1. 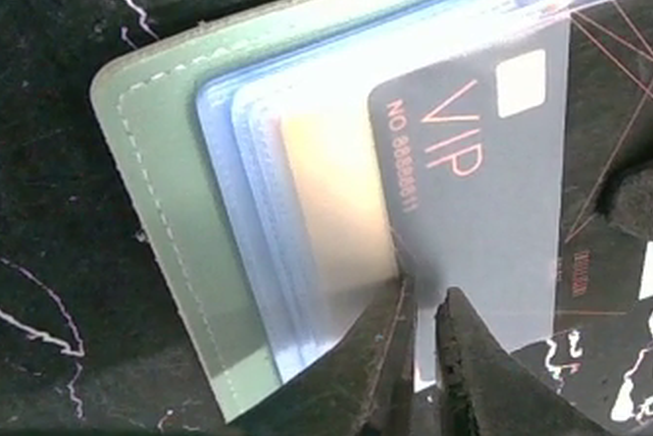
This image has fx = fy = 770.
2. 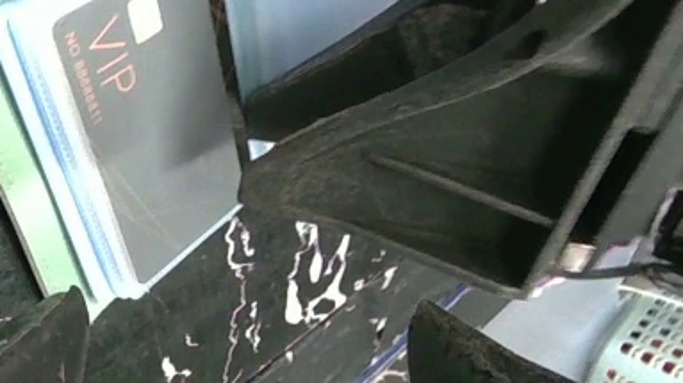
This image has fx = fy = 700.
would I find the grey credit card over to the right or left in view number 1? right
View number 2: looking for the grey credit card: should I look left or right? left
